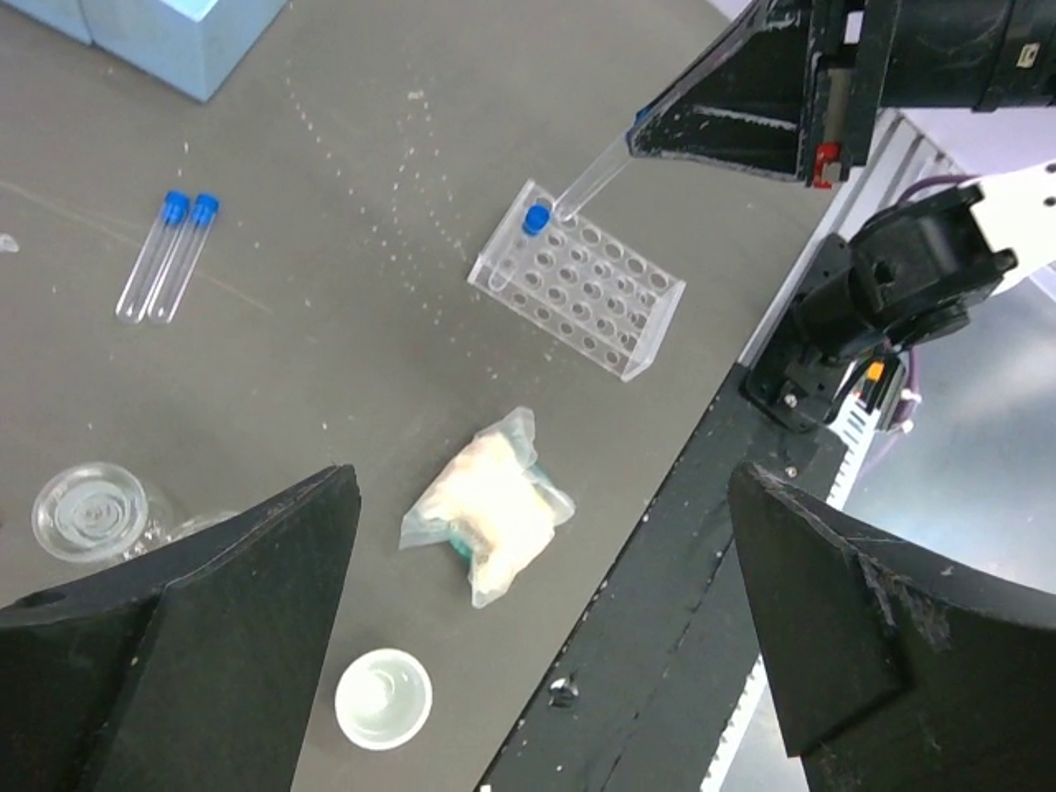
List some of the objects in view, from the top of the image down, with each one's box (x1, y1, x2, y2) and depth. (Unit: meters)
- blue box: [81, 0, 285, 102]; 0.369 m
- clear test tube rack: [469, 182, 685, 381]; 0.467 m
- plastic bag: [399, 408, 574, 607]; 0.360 m
- clear glass container: [31, 462, 165, 563]; 0.324 m
- small white cup: [335, 648, 432, 751]; 0.319 m

